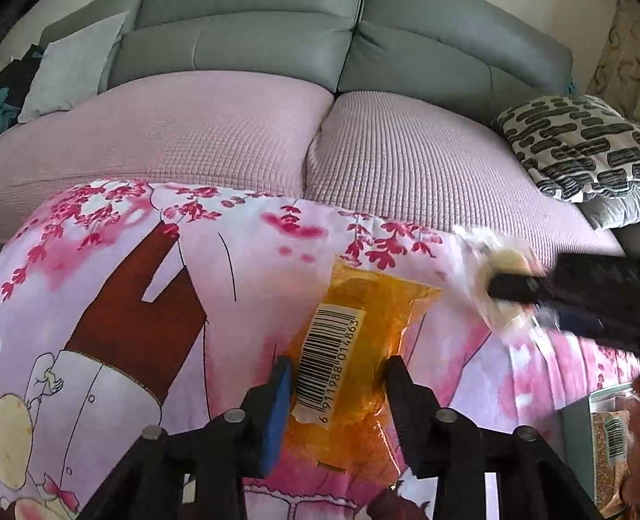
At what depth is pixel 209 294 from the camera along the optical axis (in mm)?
153

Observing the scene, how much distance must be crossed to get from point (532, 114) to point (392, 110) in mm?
323

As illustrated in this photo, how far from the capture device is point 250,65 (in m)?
0.612

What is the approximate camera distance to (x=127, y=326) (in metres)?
0.128

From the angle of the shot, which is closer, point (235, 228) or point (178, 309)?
point (178, 309)

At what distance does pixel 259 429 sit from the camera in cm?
6.6

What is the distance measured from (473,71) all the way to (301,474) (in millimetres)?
923

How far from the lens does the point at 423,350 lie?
0.514ft

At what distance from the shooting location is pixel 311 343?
10.9cm

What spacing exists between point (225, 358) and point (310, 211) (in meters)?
0.139

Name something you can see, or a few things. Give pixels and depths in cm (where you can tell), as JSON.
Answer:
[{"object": "orange packet", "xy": [352, 343], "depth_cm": 10.5}, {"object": "pink waffle cover", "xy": [201, 138], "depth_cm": 32.2}, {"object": "black-and-white patterned pillow", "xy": [576, 147]}]

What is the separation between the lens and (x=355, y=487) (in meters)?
0.100

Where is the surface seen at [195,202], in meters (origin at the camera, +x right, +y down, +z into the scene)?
(-0.103, -0.050, 0.214)

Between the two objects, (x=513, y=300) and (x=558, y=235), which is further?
(x=558, y=235)

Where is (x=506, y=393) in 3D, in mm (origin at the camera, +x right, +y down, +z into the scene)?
(125, 86, 141)

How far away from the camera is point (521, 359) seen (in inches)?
6.28

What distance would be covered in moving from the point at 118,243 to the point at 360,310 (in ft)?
0.586

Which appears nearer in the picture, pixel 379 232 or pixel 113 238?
pixel 113 238
